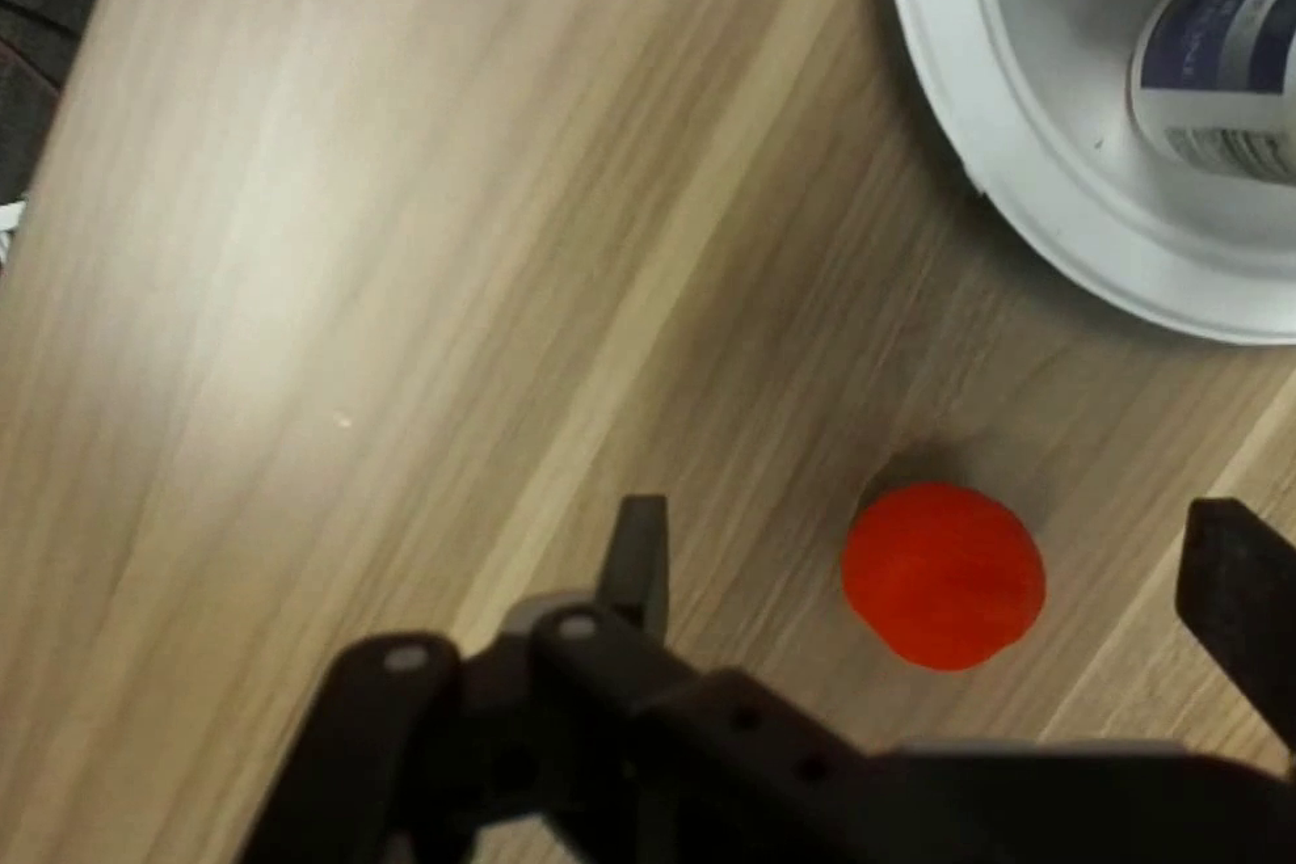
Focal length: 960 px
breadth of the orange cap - 1.7 inches
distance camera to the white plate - 8.9 inches
